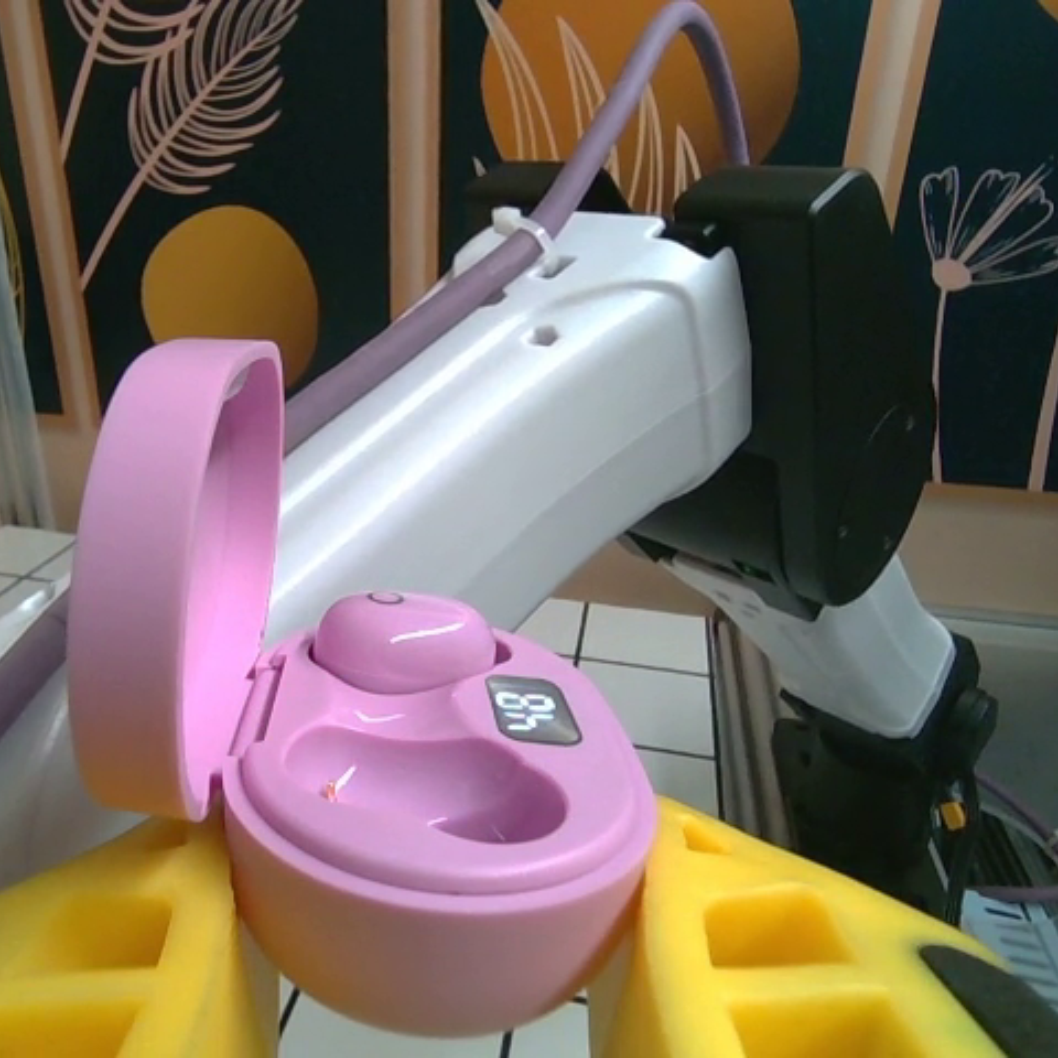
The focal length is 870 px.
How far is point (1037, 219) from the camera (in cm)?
62.0
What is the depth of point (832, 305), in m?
0.169
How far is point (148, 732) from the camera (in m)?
0.064
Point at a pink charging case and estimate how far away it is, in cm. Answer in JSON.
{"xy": [184, 571], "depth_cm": 6.0}
